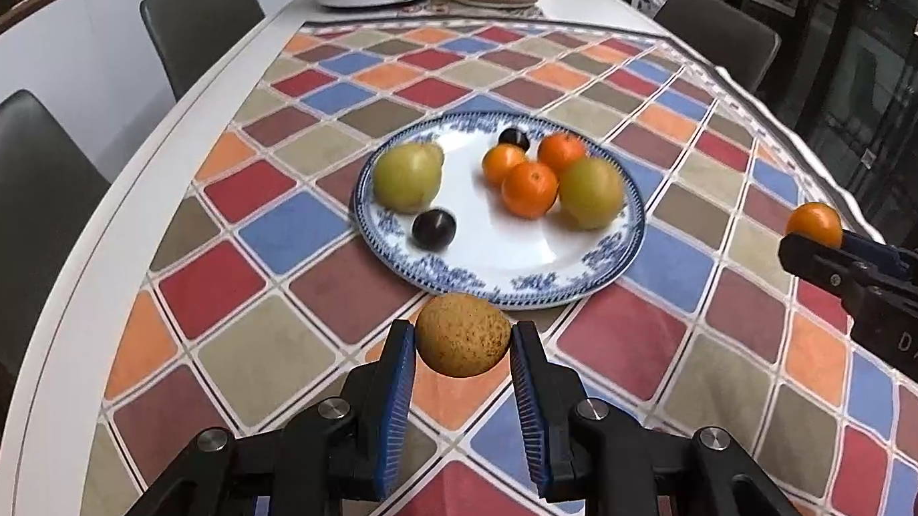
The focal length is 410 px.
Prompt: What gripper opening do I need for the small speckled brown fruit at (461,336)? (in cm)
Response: 2.6 centimeters

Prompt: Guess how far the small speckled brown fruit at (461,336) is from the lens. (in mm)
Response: 106 millimeters

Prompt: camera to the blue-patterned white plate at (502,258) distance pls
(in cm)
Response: 26.9 centimeters

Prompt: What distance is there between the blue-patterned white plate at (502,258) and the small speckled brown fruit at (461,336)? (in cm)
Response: 16.5 centimeters

